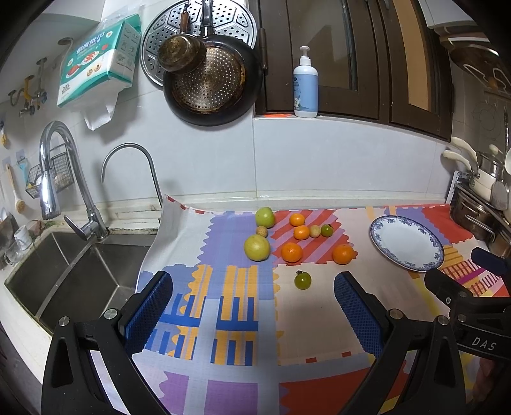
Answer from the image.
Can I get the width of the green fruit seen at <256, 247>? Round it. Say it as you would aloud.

five centimetres

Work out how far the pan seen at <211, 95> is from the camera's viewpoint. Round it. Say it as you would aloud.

thirty-four centimetres

